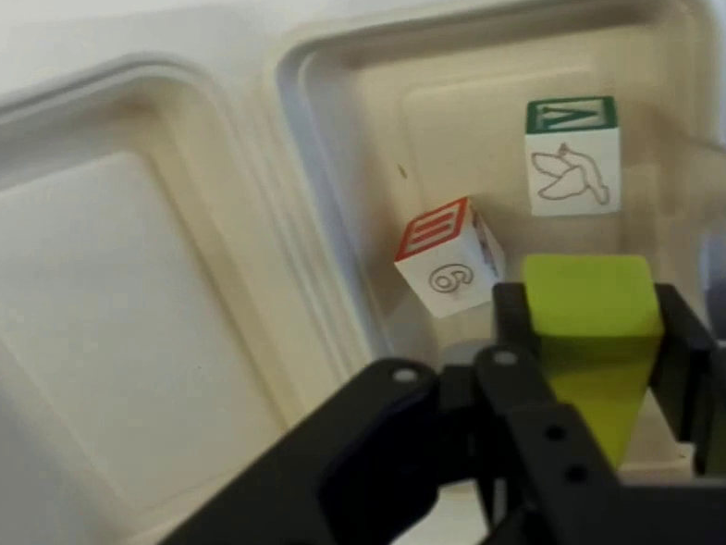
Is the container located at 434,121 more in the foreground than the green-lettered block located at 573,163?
No
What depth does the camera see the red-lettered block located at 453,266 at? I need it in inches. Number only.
9.9
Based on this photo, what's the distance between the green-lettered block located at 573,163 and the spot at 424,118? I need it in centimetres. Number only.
6.3
